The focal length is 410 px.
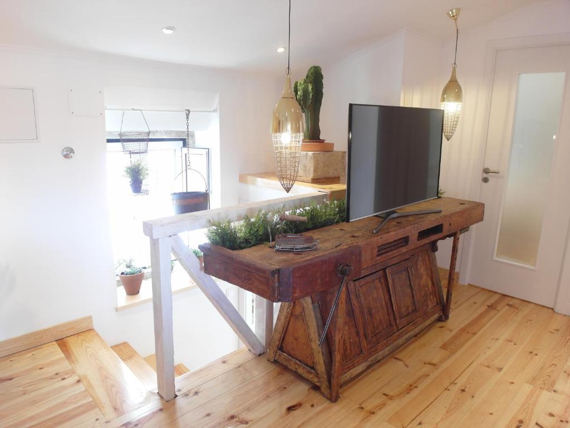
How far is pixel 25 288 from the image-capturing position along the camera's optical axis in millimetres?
2850

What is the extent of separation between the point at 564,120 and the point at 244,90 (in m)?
2.63

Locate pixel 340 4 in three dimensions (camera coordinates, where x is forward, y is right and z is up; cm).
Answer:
(261, 35, 131)

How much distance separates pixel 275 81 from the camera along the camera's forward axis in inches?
163

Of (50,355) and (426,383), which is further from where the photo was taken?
(50,355)

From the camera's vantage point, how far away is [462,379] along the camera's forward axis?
2.25 metres

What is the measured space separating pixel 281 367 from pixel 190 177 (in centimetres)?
241

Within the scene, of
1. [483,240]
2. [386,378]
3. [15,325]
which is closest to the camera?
[386,378]

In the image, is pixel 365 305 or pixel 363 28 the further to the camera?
pixel 363 28

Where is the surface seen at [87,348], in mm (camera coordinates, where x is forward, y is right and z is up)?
(2973, -1418, -963)

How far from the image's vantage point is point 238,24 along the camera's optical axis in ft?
8.77

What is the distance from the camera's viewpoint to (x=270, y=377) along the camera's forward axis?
2.21 metres

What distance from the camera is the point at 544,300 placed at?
3.25m

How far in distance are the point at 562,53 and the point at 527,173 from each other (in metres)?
0.88

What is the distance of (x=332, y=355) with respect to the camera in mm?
2010

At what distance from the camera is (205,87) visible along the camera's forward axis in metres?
3.63

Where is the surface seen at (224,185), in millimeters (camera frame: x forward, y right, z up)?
(3969, -578, 269)

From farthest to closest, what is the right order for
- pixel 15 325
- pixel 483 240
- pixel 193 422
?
pixel 483 240 → pixel 15 325 → pixel 193 422

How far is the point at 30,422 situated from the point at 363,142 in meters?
2.24

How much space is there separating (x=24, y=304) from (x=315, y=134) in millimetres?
2456

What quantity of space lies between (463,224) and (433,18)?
1518mm

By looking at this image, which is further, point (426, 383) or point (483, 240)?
point (483, 240)

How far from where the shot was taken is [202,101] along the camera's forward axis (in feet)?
12.1
